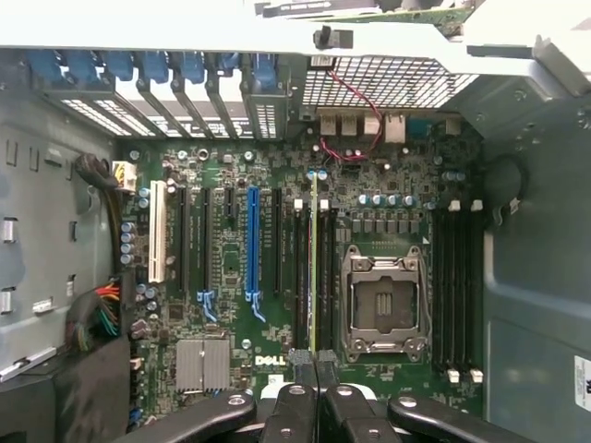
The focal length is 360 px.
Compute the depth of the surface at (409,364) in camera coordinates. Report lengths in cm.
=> 32.3 cm
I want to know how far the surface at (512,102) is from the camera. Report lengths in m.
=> 0.229 m
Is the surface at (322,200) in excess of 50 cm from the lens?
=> no
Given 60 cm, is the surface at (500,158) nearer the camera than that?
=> yes
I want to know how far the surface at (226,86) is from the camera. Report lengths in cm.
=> 22.0 cm
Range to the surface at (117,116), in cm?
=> 26.0 cm
